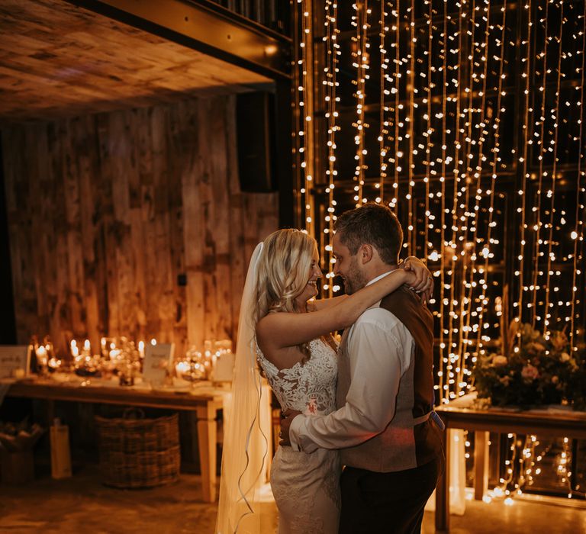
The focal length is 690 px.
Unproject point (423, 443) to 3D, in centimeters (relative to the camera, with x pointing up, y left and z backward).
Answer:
(-53, -39, -207)

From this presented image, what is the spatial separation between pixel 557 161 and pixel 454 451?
6.12ft

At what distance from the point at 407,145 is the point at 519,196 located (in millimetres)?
802

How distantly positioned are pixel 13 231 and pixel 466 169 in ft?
12.7

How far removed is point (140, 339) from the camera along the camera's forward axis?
17.7ft

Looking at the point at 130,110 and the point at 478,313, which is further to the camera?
the point at 130,110

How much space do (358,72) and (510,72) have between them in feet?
3.10

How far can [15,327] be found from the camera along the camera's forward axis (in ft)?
19.7

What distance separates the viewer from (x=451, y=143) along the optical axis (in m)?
4.46

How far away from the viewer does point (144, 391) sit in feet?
14.8

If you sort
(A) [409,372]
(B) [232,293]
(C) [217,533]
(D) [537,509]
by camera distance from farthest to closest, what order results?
(B) [232,293]
(D) [537,509]
(C) [217,533]
(A) [409,372]

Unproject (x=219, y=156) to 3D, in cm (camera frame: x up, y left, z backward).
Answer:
(82, 54, -507)

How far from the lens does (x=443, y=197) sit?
430 cm

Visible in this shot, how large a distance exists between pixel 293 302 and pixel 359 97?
2.30 metres

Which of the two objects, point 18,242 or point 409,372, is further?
point 18,242

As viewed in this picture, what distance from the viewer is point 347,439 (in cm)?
202

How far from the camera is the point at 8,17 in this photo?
3.27 m

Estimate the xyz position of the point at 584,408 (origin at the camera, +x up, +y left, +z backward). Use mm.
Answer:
(-729, -1503, -3537)

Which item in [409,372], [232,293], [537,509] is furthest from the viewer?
[232,293]

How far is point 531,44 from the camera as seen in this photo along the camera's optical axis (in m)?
4.17

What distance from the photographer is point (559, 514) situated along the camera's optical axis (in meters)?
4.02

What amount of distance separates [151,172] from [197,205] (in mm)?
478

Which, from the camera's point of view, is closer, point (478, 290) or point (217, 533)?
point (217, 533)
